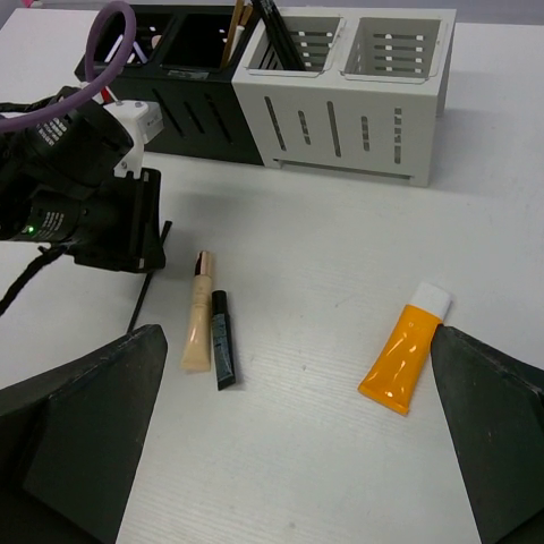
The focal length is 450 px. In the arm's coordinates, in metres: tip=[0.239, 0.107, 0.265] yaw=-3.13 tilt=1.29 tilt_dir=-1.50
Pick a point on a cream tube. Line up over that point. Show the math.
Cream tube: pixel (197, 351)
Going straight down, the gripper lands at: (359, 420)
Offset right in the image ≈ -0.152 m
Offset up in the image ≈ 0.065 m
Image right, in the arm's axes = (cos(yaw), sin(yaw)) = (cos(-3.13), sin(-3.13)) = (-1.000, -0.012)
Image up, in the arm's axes = (-sin(yaw), cos(yaw)) = (0.012, -1.000)
Move = offset right × image right + offset up × image up = -0.152 × (-1.000, -0.012) + 0.065 × (0.012, -1.000) = (0.153, -0.063) m
New position = tip + move = (0.239, 0.107) + (0.153, -0.063) = (0.392, 0.044) m
Distance to move = √(0.153² + (-0.063)²) = 0.165 m
Lined up already (within 0.02 m)? 0.165 ≥ 0.02, so no
